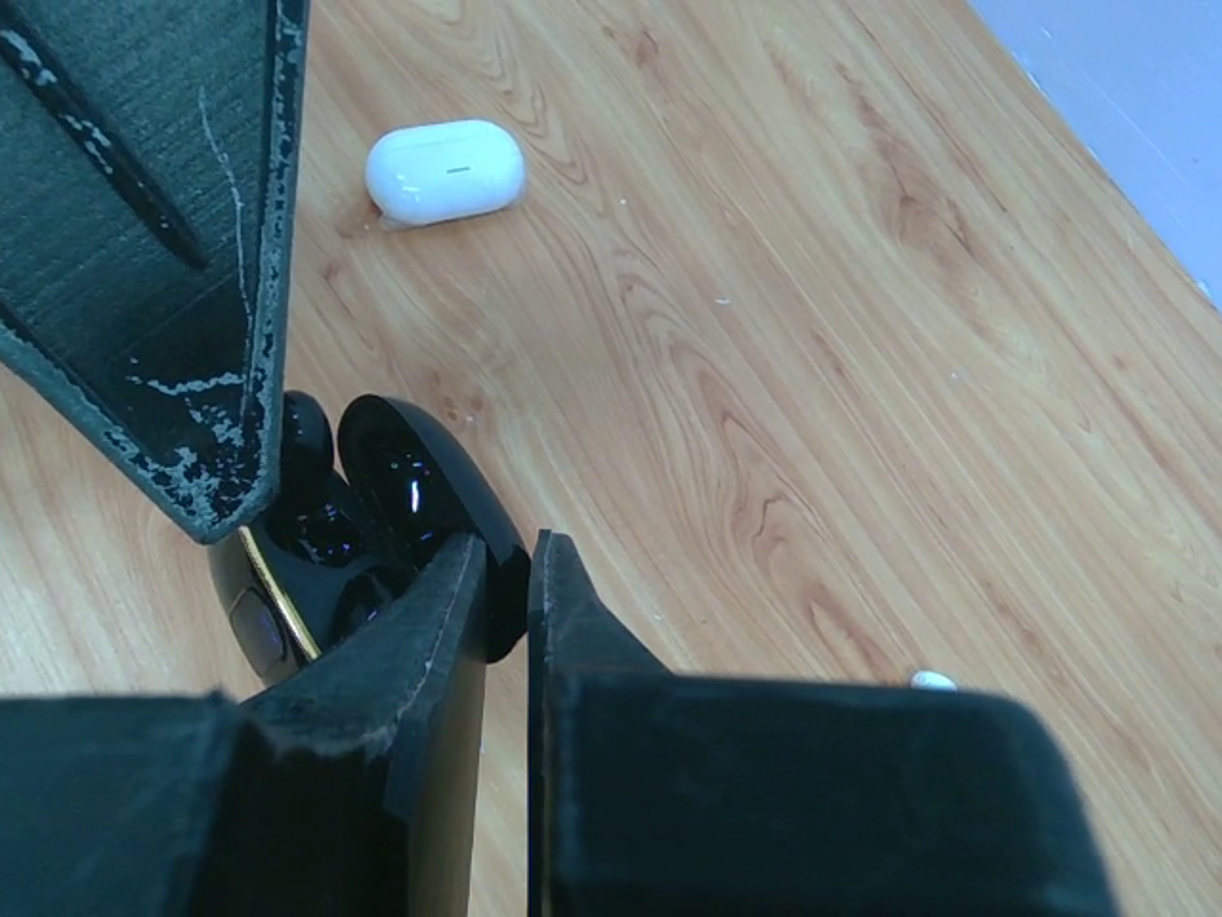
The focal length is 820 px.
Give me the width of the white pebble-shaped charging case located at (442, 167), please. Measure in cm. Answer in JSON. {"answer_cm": 3.9}
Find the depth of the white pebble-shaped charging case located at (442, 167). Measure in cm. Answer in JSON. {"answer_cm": 32.8}
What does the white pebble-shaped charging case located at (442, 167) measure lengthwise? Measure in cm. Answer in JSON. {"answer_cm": 6.6}
